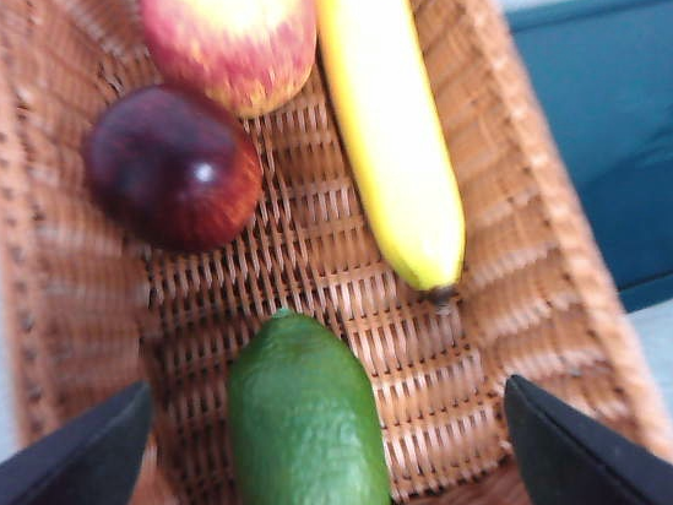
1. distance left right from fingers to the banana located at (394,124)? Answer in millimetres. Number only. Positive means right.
24
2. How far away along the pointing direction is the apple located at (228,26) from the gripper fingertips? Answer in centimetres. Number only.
11.4
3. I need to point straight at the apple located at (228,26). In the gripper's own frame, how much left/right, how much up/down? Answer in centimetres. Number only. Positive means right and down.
-3.8, -8.0
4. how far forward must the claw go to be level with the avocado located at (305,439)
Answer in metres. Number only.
0.038
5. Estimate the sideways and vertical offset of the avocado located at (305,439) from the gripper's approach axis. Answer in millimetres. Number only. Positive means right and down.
-9, 42
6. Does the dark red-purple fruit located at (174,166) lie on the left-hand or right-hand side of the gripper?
left
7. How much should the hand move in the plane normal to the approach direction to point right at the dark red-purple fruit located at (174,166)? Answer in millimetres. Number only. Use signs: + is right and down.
-54, -35
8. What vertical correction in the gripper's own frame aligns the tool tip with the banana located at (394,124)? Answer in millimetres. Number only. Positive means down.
-44
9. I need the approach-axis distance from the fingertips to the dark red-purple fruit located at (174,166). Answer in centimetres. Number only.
8.4
